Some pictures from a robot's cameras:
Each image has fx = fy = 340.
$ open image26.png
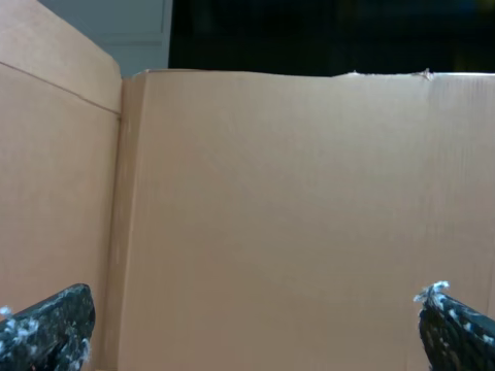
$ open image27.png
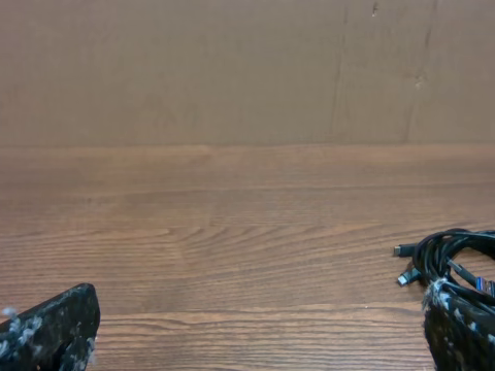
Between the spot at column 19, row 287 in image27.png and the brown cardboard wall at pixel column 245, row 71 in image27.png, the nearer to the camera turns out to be the spot at column 19, row 287 in image27.png.
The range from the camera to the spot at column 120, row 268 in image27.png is 0.35 m.
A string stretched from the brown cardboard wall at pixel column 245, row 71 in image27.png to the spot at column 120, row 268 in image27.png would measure 0.37 m.
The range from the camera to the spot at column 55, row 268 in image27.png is 0.35 m.
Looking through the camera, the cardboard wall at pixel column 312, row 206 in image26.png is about 0.74 m away.
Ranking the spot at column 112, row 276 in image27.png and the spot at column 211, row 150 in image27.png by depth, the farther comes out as the spot at column 211, row 150 in image27.png.
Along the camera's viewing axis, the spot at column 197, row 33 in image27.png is 0.54 m out.
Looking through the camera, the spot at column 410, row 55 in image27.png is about 0.55 m away.
